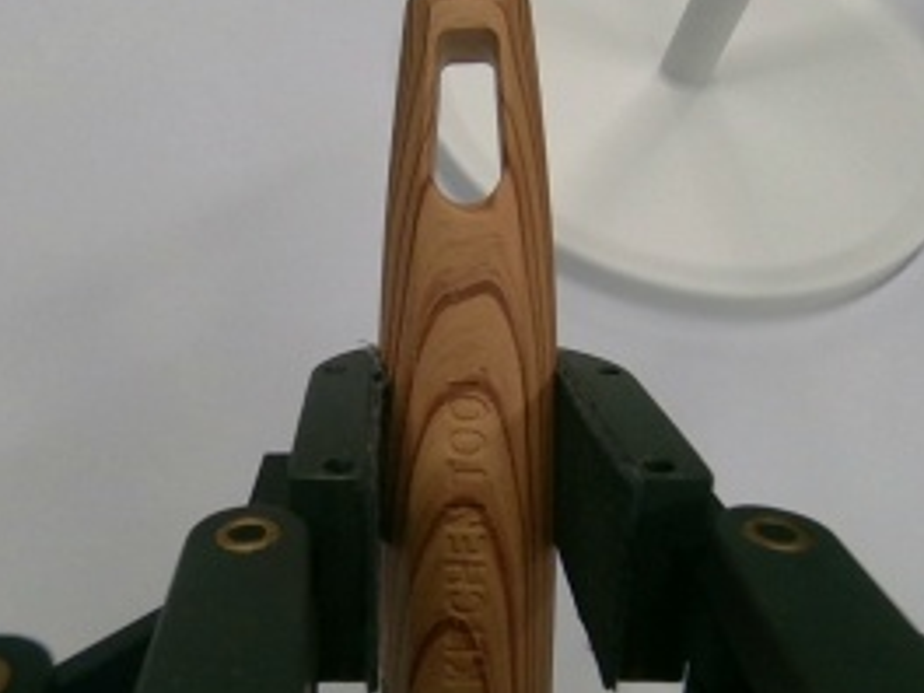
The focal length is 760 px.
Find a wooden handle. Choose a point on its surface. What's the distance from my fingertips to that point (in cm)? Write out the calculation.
Where the fingertips would meet: at (454, 414), depth ≈ 11.2 cm
Wooden handle: at (467, 386), depth ≈ 9.2 cm
Forward = object depth - fingertip depth = 9.2 - 11.2 = -2.0 cm
Right of the fingertips ≈ 0.0 cm
Down from the fingertips ≈ -0.5 cm
Total distance = sqrt(forward^2 + right^2 + down^2) = sqrt((-2.0)^2 + 0.0^2 + (-0.5)^2) = 2.1 cm
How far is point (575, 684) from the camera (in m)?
0.187
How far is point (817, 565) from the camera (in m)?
0.066
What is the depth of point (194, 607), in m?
0.061
